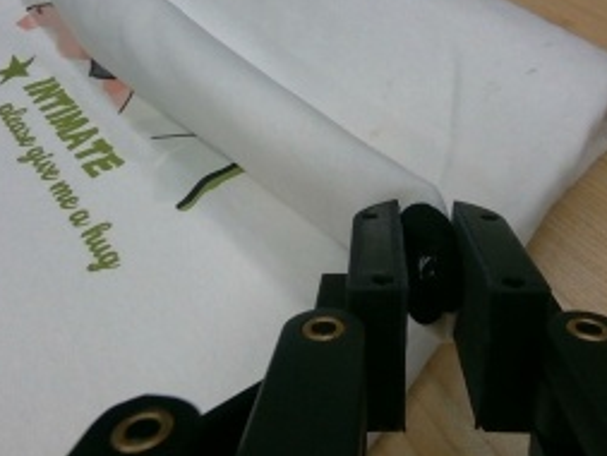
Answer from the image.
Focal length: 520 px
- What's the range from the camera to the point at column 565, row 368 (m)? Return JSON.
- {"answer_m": 0.060}
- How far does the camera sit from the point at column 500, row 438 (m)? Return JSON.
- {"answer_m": 0.113}
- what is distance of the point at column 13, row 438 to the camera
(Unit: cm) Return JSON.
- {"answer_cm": 13.2}
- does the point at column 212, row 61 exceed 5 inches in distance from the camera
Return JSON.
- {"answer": true}
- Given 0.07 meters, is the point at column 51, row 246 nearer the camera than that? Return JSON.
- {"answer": false}
